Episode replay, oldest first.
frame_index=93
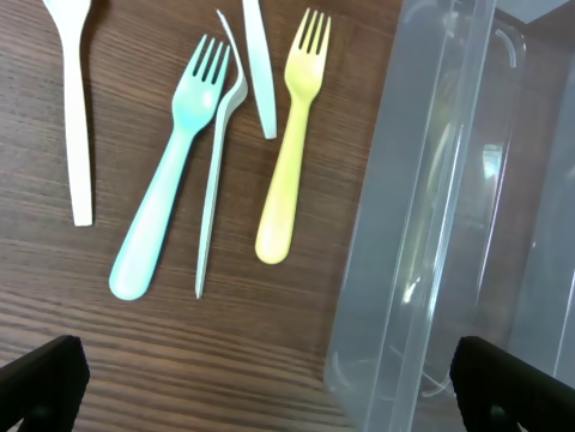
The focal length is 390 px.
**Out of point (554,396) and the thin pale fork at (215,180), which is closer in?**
point (554,396)

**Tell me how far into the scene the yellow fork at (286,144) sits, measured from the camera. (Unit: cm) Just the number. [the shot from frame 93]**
24.6

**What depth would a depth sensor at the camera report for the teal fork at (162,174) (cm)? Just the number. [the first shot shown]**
22.3

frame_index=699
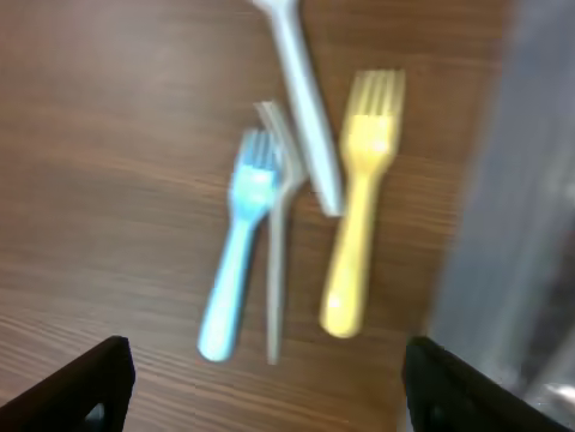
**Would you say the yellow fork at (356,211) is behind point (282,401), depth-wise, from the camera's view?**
no

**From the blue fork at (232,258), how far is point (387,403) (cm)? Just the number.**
14.4

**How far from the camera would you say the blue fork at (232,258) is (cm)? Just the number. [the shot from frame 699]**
24.5

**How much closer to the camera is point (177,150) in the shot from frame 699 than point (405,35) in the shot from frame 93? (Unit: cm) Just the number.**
3.9

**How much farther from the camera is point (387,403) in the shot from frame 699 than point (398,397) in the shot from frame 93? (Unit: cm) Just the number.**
9.8

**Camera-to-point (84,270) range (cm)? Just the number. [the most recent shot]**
26.7

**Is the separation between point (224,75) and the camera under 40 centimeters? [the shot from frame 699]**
yes

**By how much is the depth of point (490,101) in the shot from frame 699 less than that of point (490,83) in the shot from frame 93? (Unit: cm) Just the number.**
8.7

